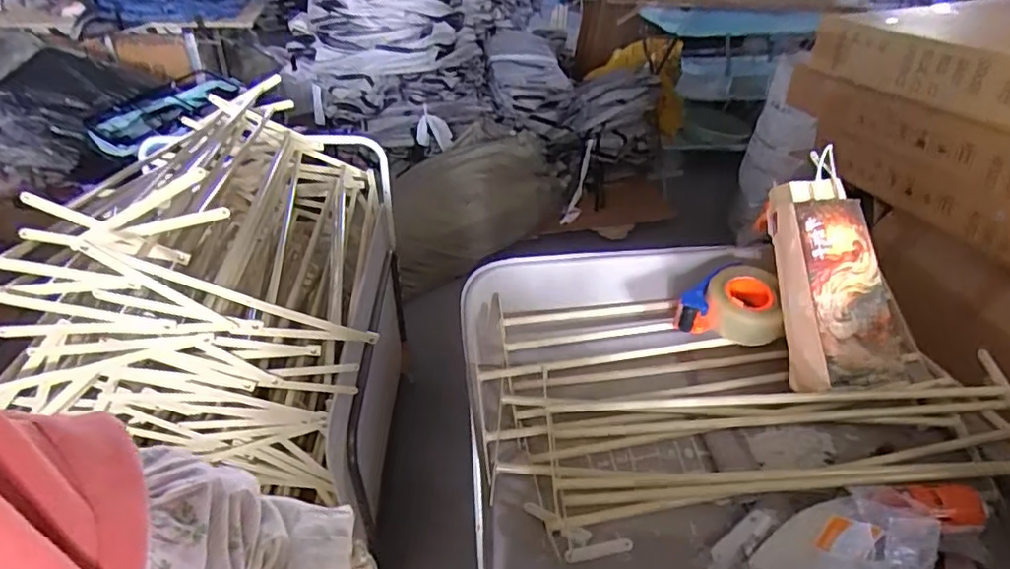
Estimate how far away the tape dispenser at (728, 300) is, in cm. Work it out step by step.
Edge pixels: (675, 312), (782, 312)
Real span ≈ 17.8 cm
Span in pixels = 782 − 675 = 107 px
Focal length ≈ 600 px
Depth = focal length × real span ÷ span in pixels = 600 × 17.8 ÷ 107 = 99.8 cm
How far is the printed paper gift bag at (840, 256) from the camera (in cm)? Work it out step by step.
Edge pixels: (828, 144), (862, 386)
Real span ≈ 37.4 cm
Span in pixels = √((862 − 828)² + (386 − 144)²) = 244 px
Depth = focal length × real span ÷ span in pixels = 600 × 37.4 ÷ 244 = 92.0 cm
